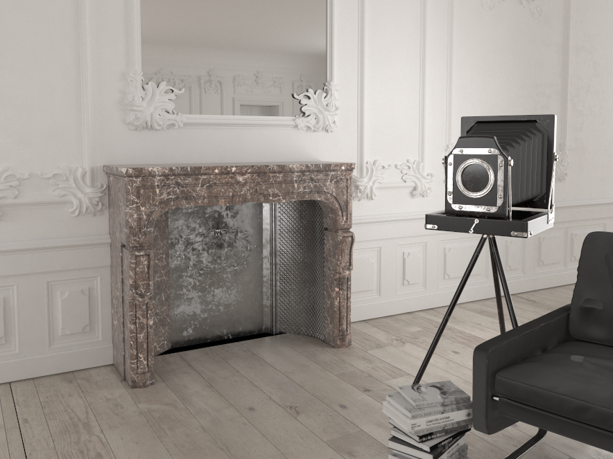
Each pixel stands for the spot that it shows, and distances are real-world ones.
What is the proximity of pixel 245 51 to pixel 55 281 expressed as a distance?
6.19 ft

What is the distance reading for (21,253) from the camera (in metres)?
3.52

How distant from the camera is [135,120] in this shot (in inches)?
146

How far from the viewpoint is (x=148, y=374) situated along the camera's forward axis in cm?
352

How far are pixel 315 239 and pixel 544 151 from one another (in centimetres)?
168

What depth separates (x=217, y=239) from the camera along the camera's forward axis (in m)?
4.24

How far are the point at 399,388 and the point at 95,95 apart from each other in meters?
2.42

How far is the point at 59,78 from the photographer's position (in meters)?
3.51

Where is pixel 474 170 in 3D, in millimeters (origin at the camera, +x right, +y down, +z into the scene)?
(814, -286, 2953)

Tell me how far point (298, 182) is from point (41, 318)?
1.72 m

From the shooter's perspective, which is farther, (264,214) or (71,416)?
(264,214)

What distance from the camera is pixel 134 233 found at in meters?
3.37

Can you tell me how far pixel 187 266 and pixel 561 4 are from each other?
4122mm

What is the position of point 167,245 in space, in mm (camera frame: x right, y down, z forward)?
(-916, 103, 4057)

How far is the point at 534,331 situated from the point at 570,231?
366 centimetres

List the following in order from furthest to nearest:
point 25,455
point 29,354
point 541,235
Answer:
point 541,235 > point 29,354 > point 25,455

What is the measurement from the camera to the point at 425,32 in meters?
4.74

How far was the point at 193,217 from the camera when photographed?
4.13m

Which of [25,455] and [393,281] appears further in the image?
[393,281]

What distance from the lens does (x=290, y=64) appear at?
4227 mm

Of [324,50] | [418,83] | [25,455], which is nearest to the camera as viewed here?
[25,455]

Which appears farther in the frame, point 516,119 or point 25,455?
point 516,119

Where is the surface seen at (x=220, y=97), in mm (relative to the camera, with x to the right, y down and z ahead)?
(-571, -875, 4003)
